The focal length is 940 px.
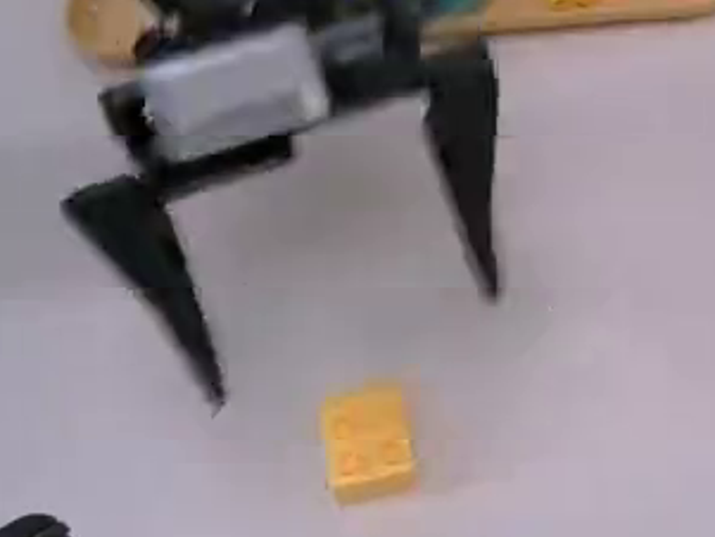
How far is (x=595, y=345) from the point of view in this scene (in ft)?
1.294

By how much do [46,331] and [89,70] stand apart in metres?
0.162

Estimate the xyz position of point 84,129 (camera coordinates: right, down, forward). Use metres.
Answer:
(-0.137, -0.071, 0.501)

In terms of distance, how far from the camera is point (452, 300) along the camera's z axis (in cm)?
41.6

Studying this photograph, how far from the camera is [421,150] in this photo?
0.467m

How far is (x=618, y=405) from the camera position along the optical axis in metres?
0.378

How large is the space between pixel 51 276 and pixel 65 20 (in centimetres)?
16.1

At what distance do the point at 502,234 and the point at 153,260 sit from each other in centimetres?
18.6

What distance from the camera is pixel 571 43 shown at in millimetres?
498

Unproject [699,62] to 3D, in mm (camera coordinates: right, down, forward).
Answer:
(185, -112, 481)

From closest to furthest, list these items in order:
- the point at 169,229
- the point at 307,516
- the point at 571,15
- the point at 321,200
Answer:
1. the point at 169,229
2. the point at 307,516
3. the point at 321,200
4. the point at 571,15

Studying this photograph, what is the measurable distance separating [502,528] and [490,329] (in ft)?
0.288

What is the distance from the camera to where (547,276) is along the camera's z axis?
417 millimetres

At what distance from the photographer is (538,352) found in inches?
15.59

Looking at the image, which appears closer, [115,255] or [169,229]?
[115,255]

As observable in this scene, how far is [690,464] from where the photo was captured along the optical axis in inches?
14.17

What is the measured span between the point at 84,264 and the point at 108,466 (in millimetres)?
102

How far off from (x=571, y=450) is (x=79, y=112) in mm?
307

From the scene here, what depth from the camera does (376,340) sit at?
41.0 cm

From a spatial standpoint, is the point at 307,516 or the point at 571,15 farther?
the point at 571,15

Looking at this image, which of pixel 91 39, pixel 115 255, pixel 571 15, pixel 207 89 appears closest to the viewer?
pixel 207 89

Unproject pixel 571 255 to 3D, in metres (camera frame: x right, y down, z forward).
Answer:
(0.099, -0.006, 0.422)

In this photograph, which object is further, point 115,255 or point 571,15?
point 571,15
